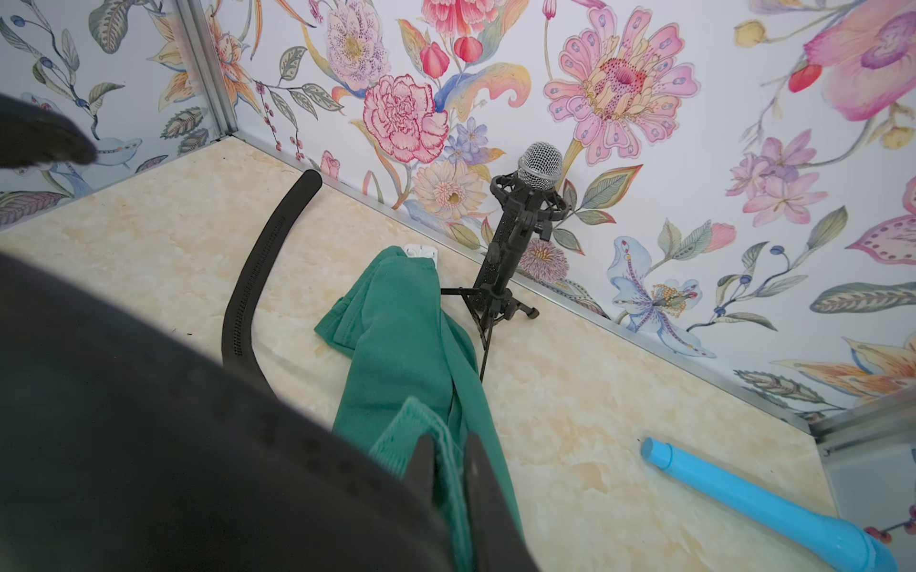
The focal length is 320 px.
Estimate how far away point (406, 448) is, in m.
0.092
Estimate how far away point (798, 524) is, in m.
0.339
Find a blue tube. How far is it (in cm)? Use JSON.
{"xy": [769, 499], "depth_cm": 34.9}
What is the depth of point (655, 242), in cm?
43.6
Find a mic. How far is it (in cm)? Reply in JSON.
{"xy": [540, 165], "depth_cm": 34.6}
